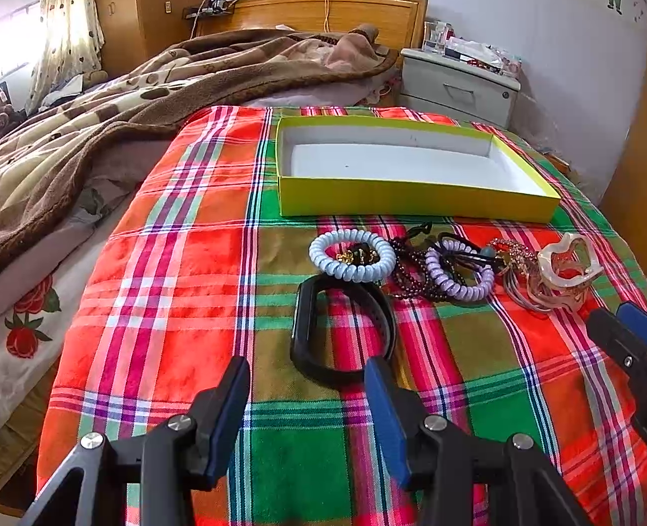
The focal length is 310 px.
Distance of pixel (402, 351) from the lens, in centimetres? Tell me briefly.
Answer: The camera sees pixel (402, 351) at a depth of 15.7 centimetres.
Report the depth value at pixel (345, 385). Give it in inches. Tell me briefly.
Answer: Pixel (345, 385) sits 5.5 inches from the camera.
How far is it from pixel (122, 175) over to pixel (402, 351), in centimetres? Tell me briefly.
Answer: A straight line from pixel (122, 175) to pixel (402, 351) would be 48.2 centimetres long.
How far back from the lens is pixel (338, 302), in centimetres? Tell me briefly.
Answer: The distance from the camera to pixel (338, 302) is 17.8 centimetres.
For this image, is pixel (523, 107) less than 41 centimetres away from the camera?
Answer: no
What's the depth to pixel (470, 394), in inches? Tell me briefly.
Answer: Pixel (470, 394) has a depth from the camera of 5.4 inches.
